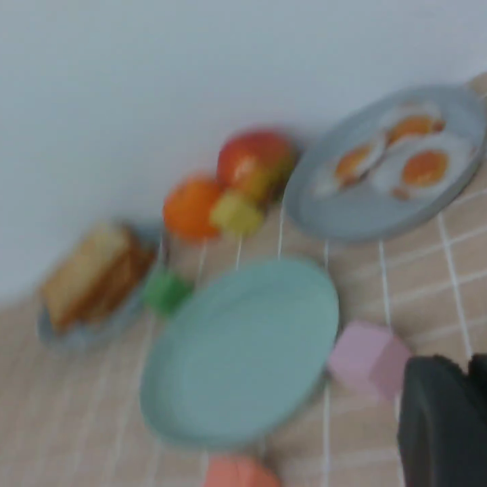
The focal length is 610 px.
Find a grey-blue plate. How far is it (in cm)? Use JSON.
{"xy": [361, 215], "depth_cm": 52.5}
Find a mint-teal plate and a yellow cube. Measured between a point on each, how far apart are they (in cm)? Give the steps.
Mint-teal plate: at (243, 345), depth ≈ 50.4 cm
Yellow cube: at (238, 217), depth ≈ 60.2 cm
Difference in the image plane ≈ 11.2 cm
Depth difference = 60.2 - 50.4 = 9.8 cm
Total distance = √(difference in the image plane² + depth difference²) = √(11.2² + 9.8²) = 14.9 cm
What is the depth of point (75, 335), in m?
0.68
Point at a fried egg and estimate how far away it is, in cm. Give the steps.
Position in the image: (427, 161)
Edge pixels: (397, 198), (448, 133)
Size in the image = √((448 - 397)² + (198 - 133)²) = 83 px
Physical size ≈ 6.9 cm
Distance = focal length × physical size / size in the image = 610 × 6.9 / 83 = 50.7 cm
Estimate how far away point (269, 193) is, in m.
0.61
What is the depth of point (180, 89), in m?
0.61
